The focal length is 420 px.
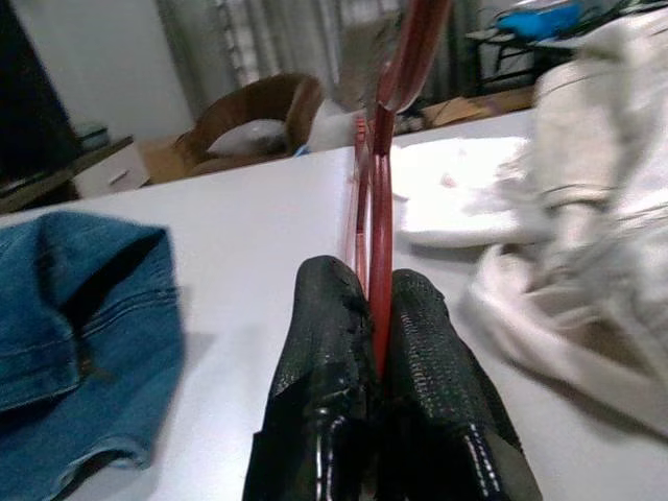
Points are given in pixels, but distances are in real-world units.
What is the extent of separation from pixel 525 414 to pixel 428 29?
0.640 ft

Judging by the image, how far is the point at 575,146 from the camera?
0.805 ft

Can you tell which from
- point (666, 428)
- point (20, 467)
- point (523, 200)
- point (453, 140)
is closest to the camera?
point (666, 428)

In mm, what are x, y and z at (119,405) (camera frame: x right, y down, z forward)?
(-125, 93, 246)

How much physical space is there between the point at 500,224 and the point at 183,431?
242 mm

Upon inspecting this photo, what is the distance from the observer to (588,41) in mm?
309

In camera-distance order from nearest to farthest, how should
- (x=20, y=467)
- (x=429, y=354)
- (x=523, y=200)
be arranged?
(x=429, y=354), (x=20, y=467), (x=523, y=200)

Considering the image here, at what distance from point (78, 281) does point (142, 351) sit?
0.060 m

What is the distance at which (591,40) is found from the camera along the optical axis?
0.302m

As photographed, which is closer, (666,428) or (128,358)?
(666,428)

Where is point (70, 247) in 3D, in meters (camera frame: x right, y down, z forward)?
(-0.171, 0.000, 0.274)

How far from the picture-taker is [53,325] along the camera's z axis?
25.5 centimetres

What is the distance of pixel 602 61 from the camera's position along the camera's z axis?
11.45 inches

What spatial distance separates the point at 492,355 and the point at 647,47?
18.6cm

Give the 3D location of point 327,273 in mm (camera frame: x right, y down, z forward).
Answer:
(-1, 5, 79)

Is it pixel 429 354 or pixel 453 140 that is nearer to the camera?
pixel 429 354

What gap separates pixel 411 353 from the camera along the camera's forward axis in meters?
0.065

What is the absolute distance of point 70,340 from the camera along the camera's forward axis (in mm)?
261

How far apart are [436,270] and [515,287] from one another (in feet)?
0.282

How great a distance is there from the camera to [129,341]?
0.271 m

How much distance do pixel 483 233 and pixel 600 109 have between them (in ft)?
0.340

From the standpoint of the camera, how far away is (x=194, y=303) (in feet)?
1.147

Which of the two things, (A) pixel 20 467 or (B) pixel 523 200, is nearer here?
(A) pixel 20 467
